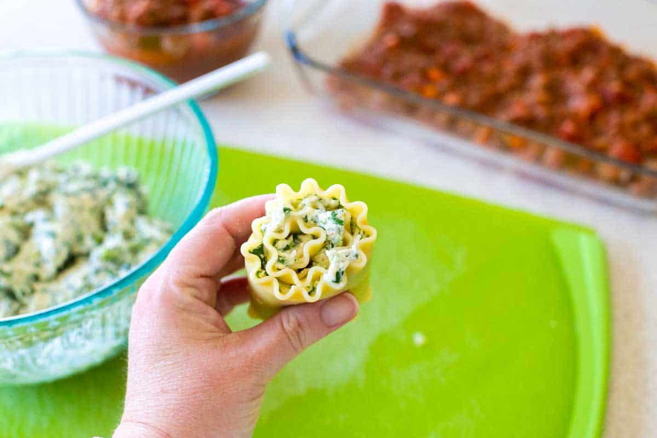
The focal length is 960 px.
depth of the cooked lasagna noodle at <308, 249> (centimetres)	42.5
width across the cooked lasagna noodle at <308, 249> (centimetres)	6.0
